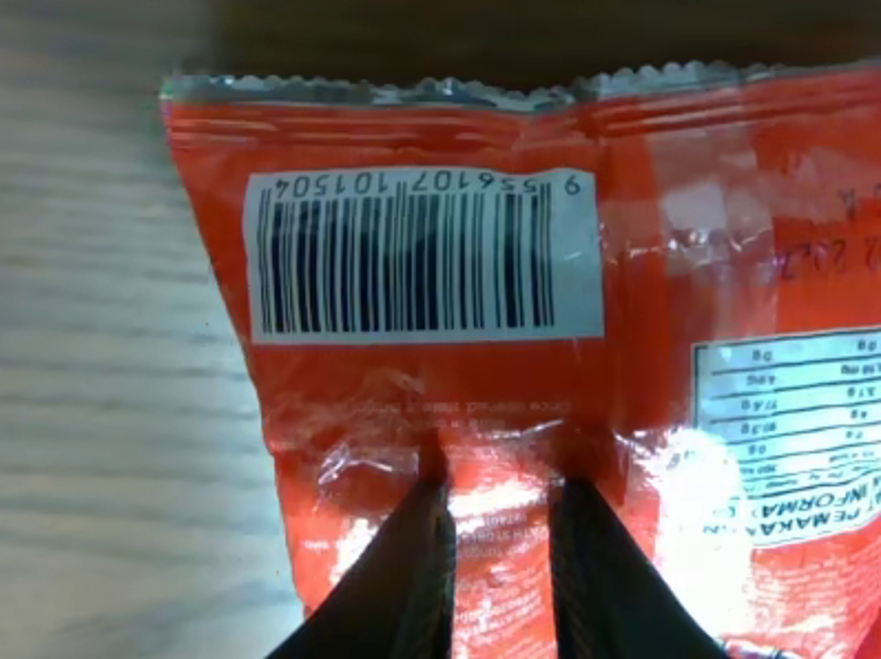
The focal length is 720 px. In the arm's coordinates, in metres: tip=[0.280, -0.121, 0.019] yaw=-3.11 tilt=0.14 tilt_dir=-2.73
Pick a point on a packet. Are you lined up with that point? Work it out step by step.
Packet: pixel (755, 173)
Where the gripper would land: (489, 515)
Offset right in the image ≈ 0.032 m
Offset up in the image ≈ 0.045 m
Image right, in the arm's axes = (cos(yaw), sin(yaw)) = (cos(-3.11), sin(-3.11)) = (-1.000, -0.032)
Image up, in the arm's axes = (-sin(yaw), cos(yaw)) = (0.032, -1.000)
Move = offset right × image right + offset up × image up = 0.032 × (-1.000, -0.032) + 0.045 × (0.032, -1.000) = (-0.031, -0.046) m
Target = tip + move = (0.280, -0.121) + (-0.031, -0.046) = (0.249, -0.167) m
Length of the move = √((-0.031)² + (-0.046)²) = 0.055 m
Lined up (within 0.02 m)? 0.055 ≥ 0.02, so no
